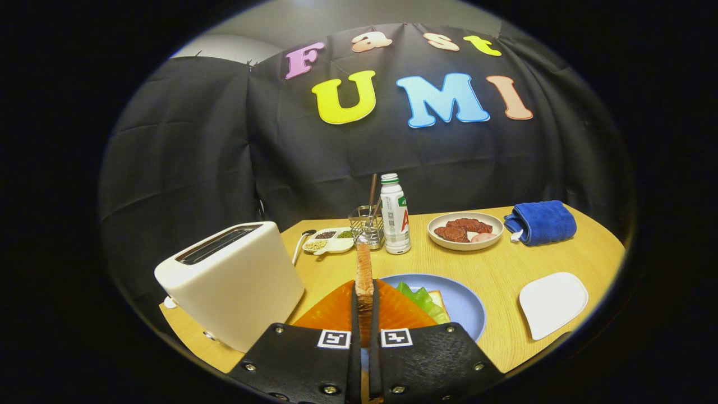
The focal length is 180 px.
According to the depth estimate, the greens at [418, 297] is 0.221m from the camera.
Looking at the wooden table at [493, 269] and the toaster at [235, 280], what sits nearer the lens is the toaster.
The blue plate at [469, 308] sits 0.186m from the camera.
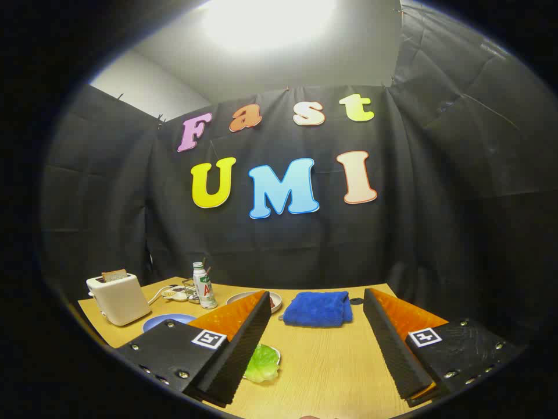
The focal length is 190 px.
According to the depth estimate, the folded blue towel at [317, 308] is 0.453m from the camera.
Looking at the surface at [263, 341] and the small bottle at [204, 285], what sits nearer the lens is the surface at [263, 341].
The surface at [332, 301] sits 0.466m from the camera.
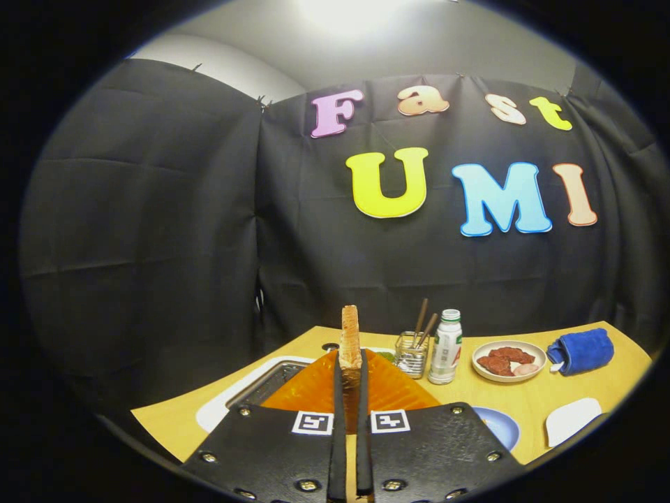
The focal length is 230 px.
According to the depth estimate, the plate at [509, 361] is 0.379m from the camera.
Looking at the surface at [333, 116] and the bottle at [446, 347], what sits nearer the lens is the bottle at [446, 347].
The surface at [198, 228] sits 0.790m from the camera.
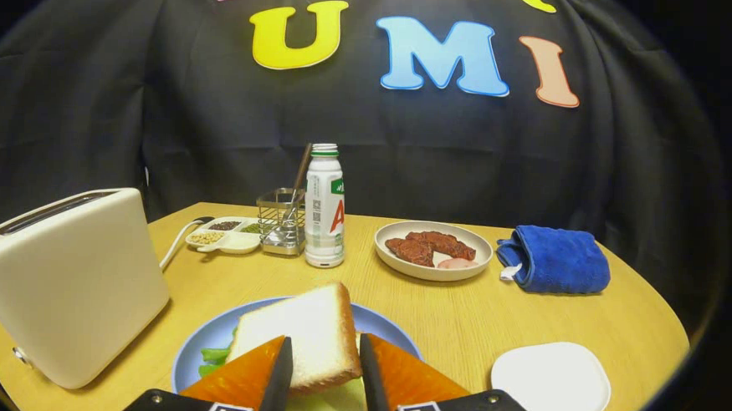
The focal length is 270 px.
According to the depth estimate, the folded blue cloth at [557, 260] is 0.335m from the camera.
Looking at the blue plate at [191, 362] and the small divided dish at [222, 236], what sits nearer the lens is the blue plate.
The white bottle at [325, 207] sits 0.388m from the camera.
